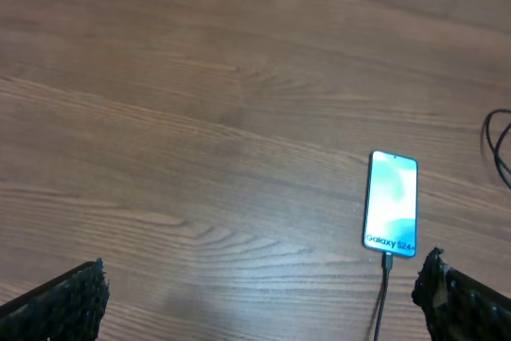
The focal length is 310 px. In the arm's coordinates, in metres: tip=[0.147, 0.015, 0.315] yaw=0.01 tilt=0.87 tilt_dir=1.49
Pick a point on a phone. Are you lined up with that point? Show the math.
Phone: at (390, 223)
Spot straight below the gripper: (222, 298)
Error right in the image: about 0.239 m
Error up in the image: about 0.105 m
Image right, in the arm's axes = (cos(yaw), sin(yaw)) = (cos(0.01), sin(0.01)) = (1.000, 0.010)
Image up, in the arm's axes = (-sin(yaw), cos(yaw)) = (-0.010, 1.000)
Move = error right * image right + error up * image up = 0.239 * (1.000, 0.010) + 0.105 * (-0.010, 1.000) = (0.238, 0.107) m
New position = tip + move = (0.147, 0.015) + (0.238, 0.107) = (0.385, 0.122) m
Length of the move = sqrt(0.238^2 + 0.107^2) = 0.261 m
Lined up (within 0.02 m)? 0.261 >= 0.02, so no
